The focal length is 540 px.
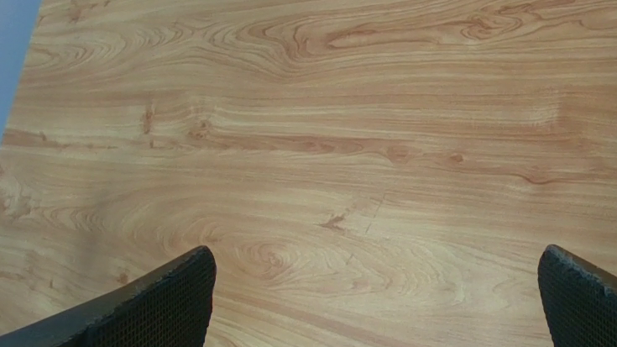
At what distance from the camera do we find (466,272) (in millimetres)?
353

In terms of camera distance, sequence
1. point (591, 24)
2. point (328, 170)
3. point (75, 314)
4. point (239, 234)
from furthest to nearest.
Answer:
point (239, 234), point (328, 170), point (591, 24), point (75, 314)

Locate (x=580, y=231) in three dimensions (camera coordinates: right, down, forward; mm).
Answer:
(167, 36, 312)

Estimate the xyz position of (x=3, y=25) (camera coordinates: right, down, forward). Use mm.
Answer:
(-436, -214, 850)

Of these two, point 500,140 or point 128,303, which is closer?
point 128,303

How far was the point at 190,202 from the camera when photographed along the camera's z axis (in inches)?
21.25

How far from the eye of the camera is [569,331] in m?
0.115

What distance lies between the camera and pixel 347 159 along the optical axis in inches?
17.19

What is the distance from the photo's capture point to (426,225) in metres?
0.379

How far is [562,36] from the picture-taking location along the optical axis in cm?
34.7

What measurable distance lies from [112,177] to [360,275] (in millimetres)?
346

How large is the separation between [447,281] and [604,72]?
17.2 cm

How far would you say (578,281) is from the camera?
0.109 meters

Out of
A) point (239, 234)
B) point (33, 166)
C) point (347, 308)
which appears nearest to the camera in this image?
point (347, 308)

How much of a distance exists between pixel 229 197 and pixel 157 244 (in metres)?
0.102

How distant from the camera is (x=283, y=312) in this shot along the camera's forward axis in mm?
441

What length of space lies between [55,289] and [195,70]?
0.978 feet

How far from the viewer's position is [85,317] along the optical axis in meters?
0.098

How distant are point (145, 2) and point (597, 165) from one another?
0.549 m

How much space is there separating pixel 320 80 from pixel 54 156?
0.408m

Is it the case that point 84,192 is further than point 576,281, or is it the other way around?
point 84,192

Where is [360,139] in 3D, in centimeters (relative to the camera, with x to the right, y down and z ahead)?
(4.3, -2.7, 43.3)

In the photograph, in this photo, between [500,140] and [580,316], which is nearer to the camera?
[580,316]
